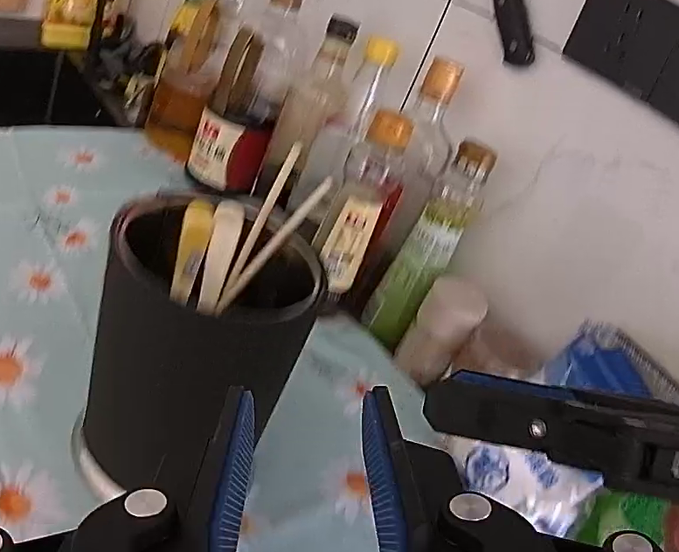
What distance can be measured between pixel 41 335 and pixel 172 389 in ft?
0.648

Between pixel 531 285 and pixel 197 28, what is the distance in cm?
48.6

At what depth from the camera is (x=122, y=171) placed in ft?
1.980

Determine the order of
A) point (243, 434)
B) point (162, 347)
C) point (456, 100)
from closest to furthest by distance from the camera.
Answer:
point (243, 434)
point (162, 347)
point (456, 100)

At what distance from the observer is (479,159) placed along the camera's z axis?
43.3 centimetres

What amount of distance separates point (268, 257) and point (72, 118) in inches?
31.34

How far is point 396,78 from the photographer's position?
54.0 centimetres

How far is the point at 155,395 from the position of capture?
0.233 meters

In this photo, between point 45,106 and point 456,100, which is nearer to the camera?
point 456,100

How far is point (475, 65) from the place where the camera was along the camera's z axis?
0.473 m

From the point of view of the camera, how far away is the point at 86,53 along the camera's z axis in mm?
905

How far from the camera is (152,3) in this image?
0.922 metres

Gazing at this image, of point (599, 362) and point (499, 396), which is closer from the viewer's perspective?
point (499, 396)

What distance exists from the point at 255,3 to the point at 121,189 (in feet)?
0.920

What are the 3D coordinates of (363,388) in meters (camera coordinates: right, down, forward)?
(0.021, 0.096, 0.456)

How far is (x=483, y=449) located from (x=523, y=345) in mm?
103

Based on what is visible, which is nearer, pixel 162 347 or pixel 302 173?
pixel 162 347

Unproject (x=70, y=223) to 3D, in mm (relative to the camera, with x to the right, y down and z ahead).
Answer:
(-264, -52, 484)

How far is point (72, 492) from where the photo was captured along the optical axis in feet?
0.906

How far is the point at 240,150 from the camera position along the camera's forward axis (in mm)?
599

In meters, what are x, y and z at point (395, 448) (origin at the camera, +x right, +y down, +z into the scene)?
(0.010, 0.032, 0.095)

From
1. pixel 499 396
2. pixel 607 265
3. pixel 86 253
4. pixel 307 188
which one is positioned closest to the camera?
pixel 499 396

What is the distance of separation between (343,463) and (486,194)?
0.271 m
